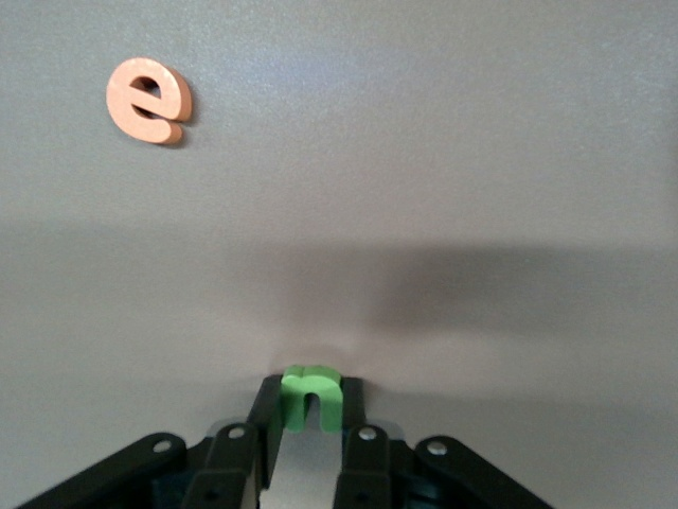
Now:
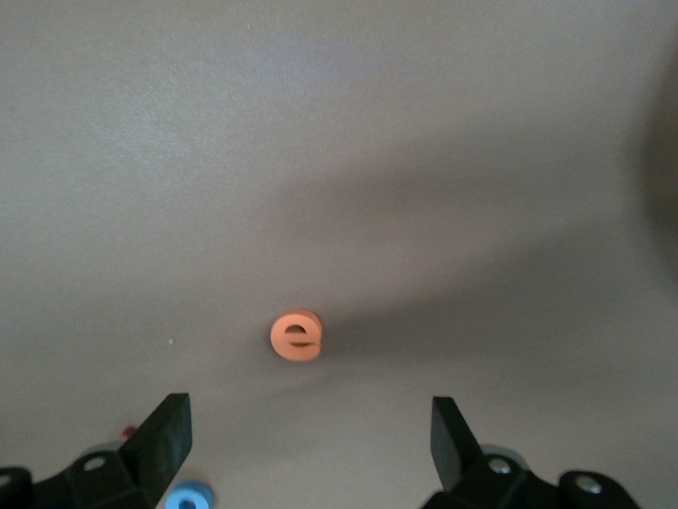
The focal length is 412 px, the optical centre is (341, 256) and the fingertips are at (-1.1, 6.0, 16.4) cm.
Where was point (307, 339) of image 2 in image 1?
[158, 106]
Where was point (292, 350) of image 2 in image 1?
[132, 118]
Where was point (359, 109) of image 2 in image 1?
out of view
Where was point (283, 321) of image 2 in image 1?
[131, 64]
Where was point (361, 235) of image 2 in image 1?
out of view
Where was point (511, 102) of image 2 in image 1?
out of view
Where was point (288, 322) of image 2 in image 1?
[138, 69]
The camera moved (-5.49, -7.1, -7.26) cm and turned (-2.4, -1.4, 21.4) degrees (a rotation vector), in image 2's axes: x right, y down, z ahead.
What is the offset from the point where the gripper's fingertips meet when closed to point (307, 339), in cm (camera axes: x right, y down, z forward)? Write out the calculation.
Same point in image 1: (158, 106)
Lens distortion: small
Without the rotation = (158, 106) rotated by (2.4, 1.4, -21.4) degrees = (122, 164)
Shift in x = 122 − 307 = -185 px
Pixels from centre = 122 − 341 = -219 px
Depth = (focal length × move right − pixels from centre × move ahead) ÷ shift = (412 × (-5.49) − (-219) × (-7.26)) ÷ (-185) = (-2261.88 − 1589.94) ÷ (-185) = -3851.82 ÷ (-185) = 20.8 cm
Right of the camera = (x − centre x) × depth ÷ focal length = (307 − 341) × 20.8 ÷ 412 = -1.7 cm
Down from the camera = (y − centre y) × depth ÷ focal length = (339 − 256) × 20.8 ÷ 412 = 4.2 cm
Offset = (right, down, depth) − fingertips = (-1.7, 4.2, 20.8) − (-1.1, 6.0, 16.4) = (-0.6, -1.8, 4.4) cm
Would closing now pinch that exact spot? no
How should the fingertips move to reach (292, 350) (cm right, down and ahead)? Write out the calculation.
Same point in image 1: (132, 118)
Lens distortion: small
Without the rotation = (132, 118) rotated by (2.4, 1.4, -21.4) degrees = (103, 185)
Shift in x = 103 − 292 = -189 px
Pixels from centre = 103 − 341 = -238 px
Depth = (focal length × move right − pixels from centre × move ahead) ÷ shift = (412 × (-5.49) − (-238) × (-7.26)) ÷ (-189) = (-2261.88 − 1727.88) ÷ (-189) = -3989.76 ÷ (-189) = 21.1 cm
Right of the camera = (x − centre x) × depth ÷ focal length = (292 − 341) × 21.1 ÷ 412 = -2.5 cm
Down from the camera = (y − centre y) × depth ÷ focal length = (350 − 256) × 21.1 ÷ 412 = 4.8 cm
Offset = (right, down, depth) − fingertips = (-2.5, 4.8, 21.1) − (-1.1, 6.0, 16.4) = (-1.4, -1.2, 4.7) cm
Would closing now pinch that exact spot? no
